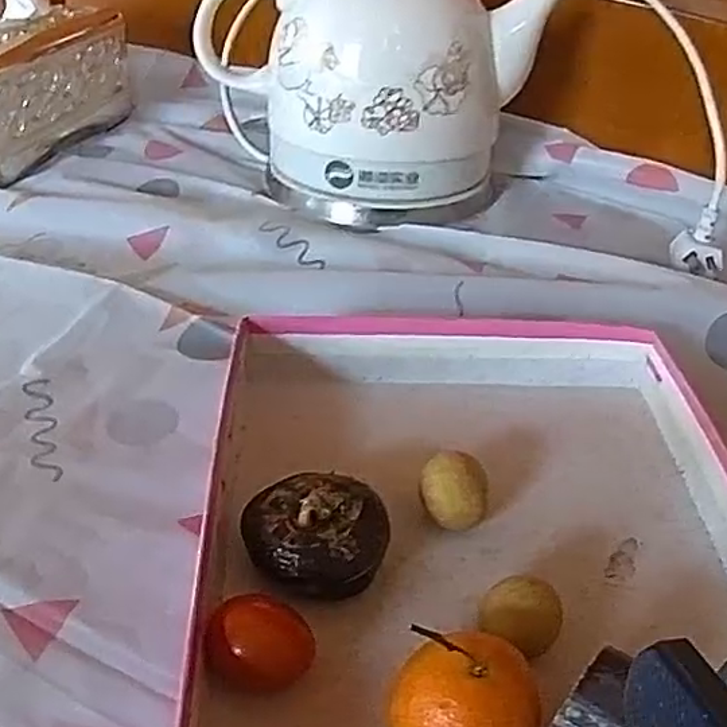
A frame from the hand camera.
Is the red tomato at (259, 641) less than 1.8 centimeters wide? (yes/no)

no

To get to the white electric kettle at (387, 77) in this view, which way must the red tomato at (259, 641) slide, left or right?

right

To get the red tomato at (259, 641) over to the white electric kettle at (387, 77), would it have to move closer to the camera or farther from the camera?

farther

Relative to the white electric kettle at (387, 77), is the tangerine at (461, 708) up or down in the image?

down

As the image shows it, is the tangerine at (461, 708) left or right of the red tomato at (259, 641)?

right

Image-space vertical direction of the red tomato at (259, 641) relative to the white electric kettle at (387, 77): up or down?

down

